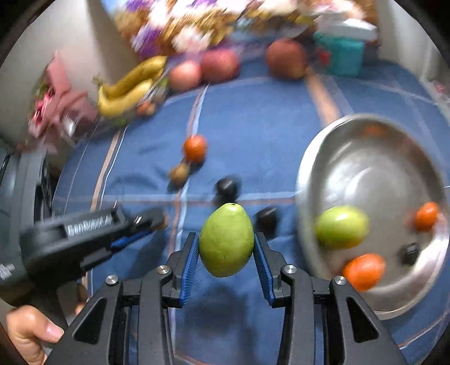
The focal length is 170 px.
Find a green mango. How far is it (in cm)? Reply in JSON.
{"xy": [226, 239], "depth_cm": 10.7}
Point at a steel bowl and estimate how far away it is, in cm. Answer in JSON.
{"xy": [349, 157], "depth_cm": 17.1}
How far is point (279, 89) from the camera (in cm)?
23.9
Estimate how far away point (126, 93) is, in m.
0.313
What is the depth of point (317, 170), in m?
0.169
